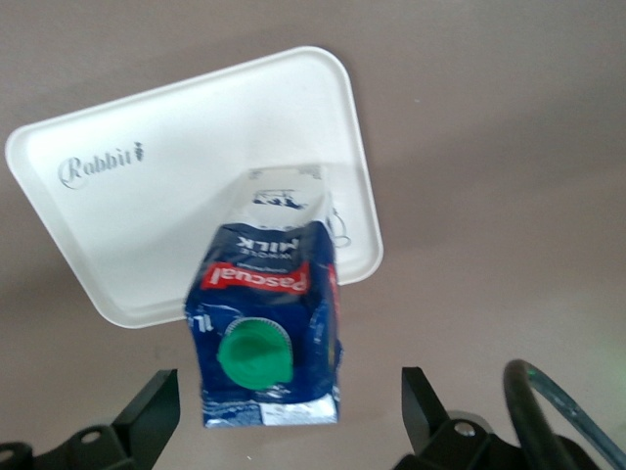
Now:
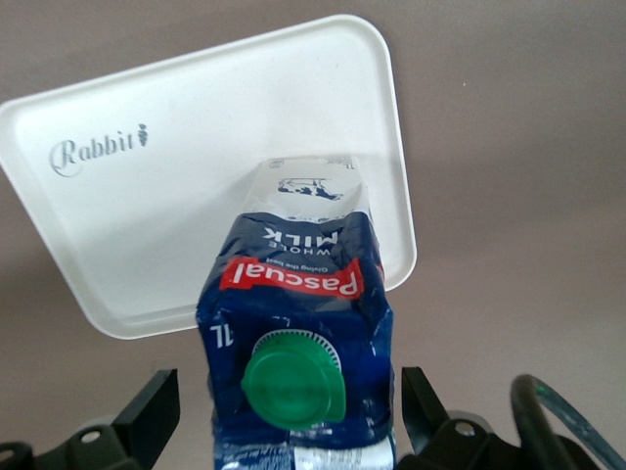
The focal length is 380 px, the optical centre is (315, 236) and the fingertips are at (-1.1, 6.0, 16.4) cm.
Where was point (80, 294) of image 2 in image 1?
[90, 290]
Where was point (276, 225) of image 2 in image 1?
[249, 234]
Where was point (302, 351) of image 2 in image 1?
[261, 333]
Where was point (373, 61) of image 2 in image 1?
[335, 83]
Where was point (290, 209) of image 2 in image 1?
[262, 218]
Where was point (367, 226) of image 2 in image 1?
[321, 234]
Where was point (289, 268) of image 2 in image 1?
[255, 270]
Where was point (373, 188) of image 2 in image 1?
[341, 192]
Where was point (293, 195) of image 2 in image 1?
[265, 206]
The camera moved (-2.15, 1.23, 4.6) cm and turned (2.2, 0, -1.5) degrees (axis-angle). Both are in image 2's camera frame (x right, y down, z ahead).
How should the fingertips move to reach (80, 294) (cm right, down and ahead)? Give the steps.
Match in image 1: (90, 290)
Lens distortion: small
With the camera's turn undone = (90, 290) rotated by (-2.2, 0, 1.5) degrees = (87, 299)
Shift in x = 87 − 80 = 7 px, too small to triangulate
Depth by eye ≈ 33.8 cm
Right of the camera ≈ -21.1 cm
Down from the camera ≈ 5.2 cm
From the fingertips = (right, down, depth) − fingertips = (-21.1, 5.2, 33.8) − (-1.1, 6.0, 16.4) = (-20.0, -0.8, 17.4) cm
Is that point where the fingertips would close? no
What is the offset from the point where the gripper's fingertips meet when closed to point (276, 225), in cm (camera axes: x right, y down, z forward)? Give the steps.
Match in image 1: (249, 234)
Lens distortion: small
With the camera's turn undone = (249, 234) rotated by (-2.2, 0, 1.5) degrees = (249, 247)
Shift in x = 249 − 276 = -27 px
Pixels from centre = 249 − 315 = -66 px
Depth = (focal length × move right − pixels from centre × move ahead) / shift = (380 × (-2.15) − (-66) × 4.6) / (-27) = (-817 − (-303.6)) / (-27) = -513.4 / (-27) = 19.0 cm
Right of the camera = (x − centre x) × depth / focal length = (276 − 315) × 19.0 / 380 = -1.9 cm
Down from the camera = (y − centre y) × depth / focal length = (225 − 236) × 19.0 / 380 = -0.6 cm
From the fingertips = (right, down, depth) − fingertips = (-1.9, -0.6, 19.0) − (-1.1, 6.0, 16.4) = (-0.8, -6.6, 2.6) cm
Is that point where the fingertips would close? no
